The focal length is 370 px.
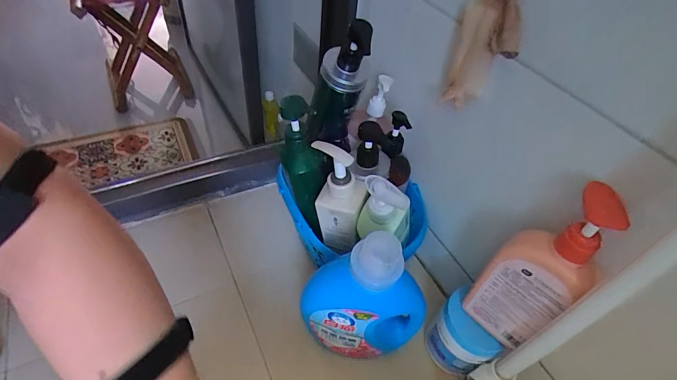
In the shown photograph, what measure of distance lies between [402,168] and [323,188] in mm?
135

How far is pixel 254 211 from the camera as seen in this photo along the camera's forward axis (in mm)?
644

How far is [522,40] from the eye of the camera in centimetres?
32.9

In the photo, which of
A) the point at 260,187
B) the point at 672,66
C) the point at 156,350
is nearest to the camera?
the point at 156,350

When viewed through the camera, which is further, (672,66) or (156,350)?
(672,66)

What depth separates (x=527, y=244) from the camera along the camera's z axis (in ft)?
1.212

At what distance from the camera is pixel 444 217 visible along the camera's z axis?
23.59 inches

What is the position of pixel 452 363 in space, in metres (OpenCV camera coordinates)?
(0.155, 0.234, 0.494)

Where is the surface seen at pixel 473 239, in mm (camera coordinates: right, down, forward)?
(211, 77, 574)

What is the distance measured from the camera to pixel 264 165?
691 millimetres

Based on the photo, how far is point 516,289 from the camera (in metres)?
0.391

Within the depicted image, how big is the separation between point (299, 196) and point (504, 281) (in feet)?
0.902

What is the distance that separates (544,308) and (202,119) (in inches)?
46.57

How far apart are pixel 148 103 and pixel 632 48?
1338 mm

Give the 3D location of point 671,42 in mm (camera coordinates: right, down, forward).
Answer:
(294, -130, 323)

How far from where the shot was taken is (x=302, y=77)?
0.845 m

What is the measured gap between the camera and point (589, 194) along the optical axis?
31.4 centimetres

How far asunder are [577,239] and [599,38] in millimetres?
182

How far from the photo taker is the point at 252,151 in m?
0.757

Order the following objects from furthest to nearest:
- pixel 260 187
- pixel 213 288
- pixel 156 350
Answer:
pixel 260 187
pixel 213 288
pixel 156 350

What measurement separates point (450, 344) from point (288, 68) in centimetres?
67.0

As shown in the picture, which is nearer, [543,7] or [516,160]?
[543,7]

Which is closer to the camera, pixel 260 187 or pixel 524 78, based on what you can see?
pixel 524 78
